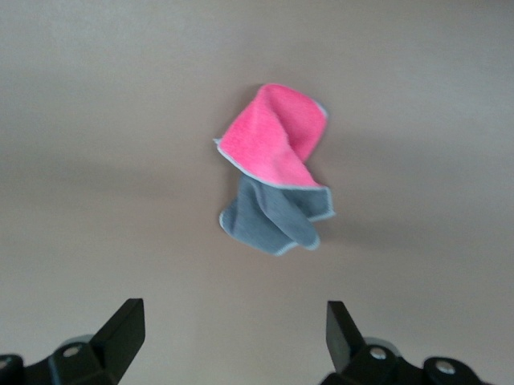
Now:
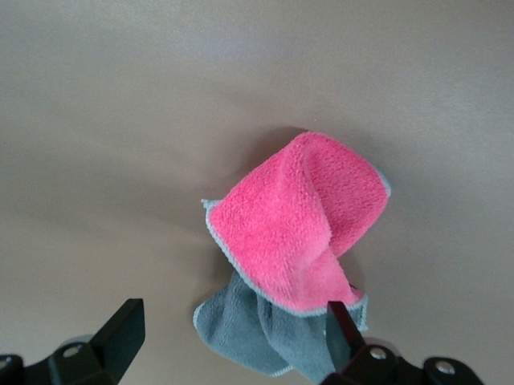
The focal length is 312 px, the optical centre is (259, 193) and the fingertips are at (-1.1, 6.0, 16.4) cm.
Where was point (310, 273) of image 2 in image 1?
[281, 163]
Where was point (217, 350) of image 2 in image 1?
[238, 237]
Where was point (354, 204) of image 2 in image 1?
[305, 124]
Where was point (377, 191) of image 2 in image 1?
[317, 114]
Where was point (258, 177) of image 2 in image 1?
[244, 116]
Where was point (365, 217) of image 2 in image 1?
[313, 132]
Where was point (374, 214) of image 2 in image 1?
[319, 129]
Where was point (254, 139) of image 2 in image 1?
[238, 96]
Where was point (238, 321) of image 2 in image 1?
[247, 211]
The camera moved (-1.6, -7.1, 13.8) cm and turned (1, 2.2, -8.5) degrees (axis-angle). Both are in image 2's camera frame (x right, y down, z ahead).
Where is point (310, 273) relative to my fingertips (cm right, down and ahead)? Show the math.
In image 1: (281, 163)
Lens distortion: small
Without the rotation = (281, 163) rotated by (-1, -2.2, 8.5) degrees = (273, 171)
Parallax in y = 171 - 273 = -102 px
Pixels from centre = 171 - 193 = -22 px
Depth = (focal length · move down - pixels from centre · move ahead) / parallax = (312 · (-7.1) - (-22) · 13.8) / (-102) = (-2215.2 - (-303.6)) / (-102) = -1911.6 / (-102) = 18.7 cm
Right of the camera = (x - centre x) · depth / focal length = (310 - 259) · 18.7 / 312 = 3.1 cm
Down from the camera = (y - centre y) · depth / focal length = (273 - 193) · 18.7 / 312 = 4.8 cm
From the fingertips = (right, down, depth) - fingertips = (3.1, 4.8, 18.7) - (-1.1, 6.0, 16.4) = (4.2, -1.2, 2.3) cm
Between the fingers? no
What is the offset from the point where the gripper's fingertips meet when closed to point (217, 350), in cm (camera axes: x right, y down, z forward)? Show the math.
In image 1: (238, 237)
Lens distortion: small
Without the rotation = (238, 237) rotated by (-1, -2.2, 8.5) degrees = (219, 238)
Parallax in y = 238 - 350 = -112 px
Pixels from centre = 238 - 193 = 45 px
Depth = (focal length · move down - pixels from centre · move ahead) / parallax = (312 · (-7.1) - 45 · 13.8) / (-112) = (-2215.2 - 621) / (-112) = -2836.2 / (-112) = 25.3 cm
Right of the camera = (x - centre x) · depth / focal length = (217 - 259) · 25.3 / 312 = -3.4 cm
Down from the camera = (y - centre y) · depth / focal length = (350 - 193) · 25.3 / 312 = 12.7 cm
From the fingertips = (right, down, depth) - fingertips = (-3.4, 12.7, 25.3) - (-1.1, 6.0, 16.4) = (-2.3, 6.7, 8.9) cm
Between the fingers? no
